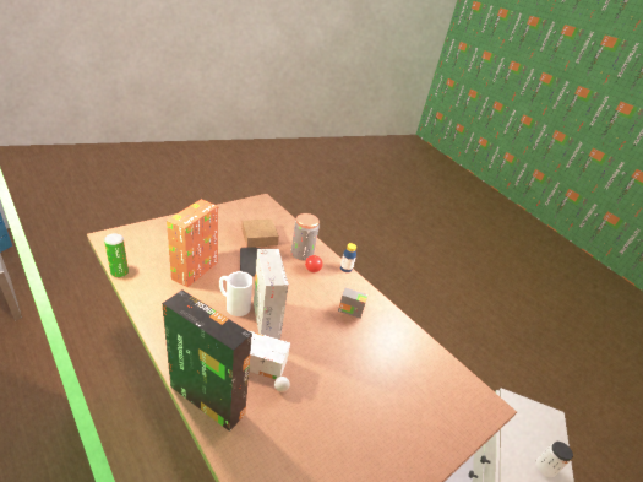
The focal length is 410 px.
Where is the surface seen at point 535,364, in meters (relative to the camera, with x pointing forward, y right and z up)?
(2.471, 1.282, -0.747)

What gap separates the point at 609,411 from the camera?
2.275 metres

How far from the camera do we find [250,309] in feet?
4.043

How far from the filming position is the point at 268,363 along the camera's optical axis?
1016mm

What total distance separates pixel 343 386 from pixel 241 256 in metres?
0.587

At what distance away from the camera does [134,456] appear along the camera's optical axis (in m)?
1.660

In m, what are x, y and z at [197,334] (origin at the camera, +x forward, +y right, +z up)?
(0.794, -0.244, -0.185)

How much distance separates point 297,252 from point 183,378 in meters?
0.639

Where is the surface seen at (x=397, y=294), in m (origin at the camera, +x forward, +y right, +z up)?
(2.790, 0.512, -0.372)

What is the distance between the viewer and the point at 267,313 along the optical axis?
3.556 feet

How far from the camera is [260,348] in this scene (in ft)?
3.385

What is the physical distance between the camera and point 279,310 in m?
1.090

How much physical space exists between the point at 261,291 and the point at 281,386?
0.252 metres

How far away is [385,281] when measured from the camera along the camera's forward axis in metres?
2.887

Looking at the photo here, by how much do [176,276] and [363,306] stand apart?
1.913ft

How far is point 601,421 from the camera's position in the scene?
2.212 m
